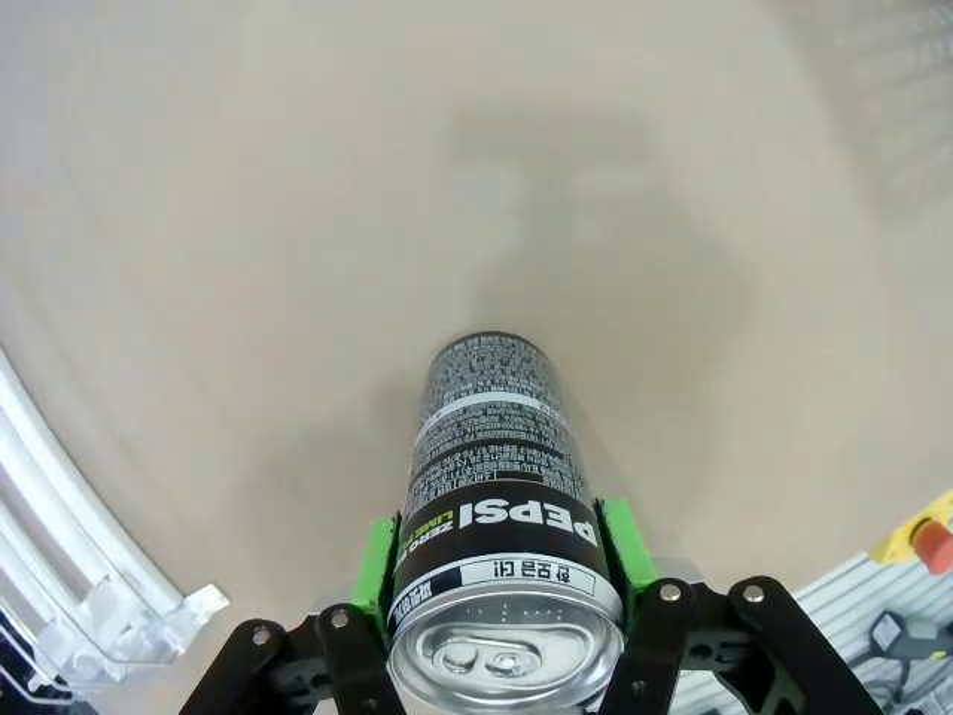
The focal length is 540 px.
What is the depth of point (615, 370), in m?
0.232
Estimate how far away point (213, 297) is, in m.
0.228
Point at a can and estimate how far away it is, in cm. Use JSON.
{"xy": [504, 617], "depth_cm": 9.8}
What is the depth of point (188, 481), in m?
0.261
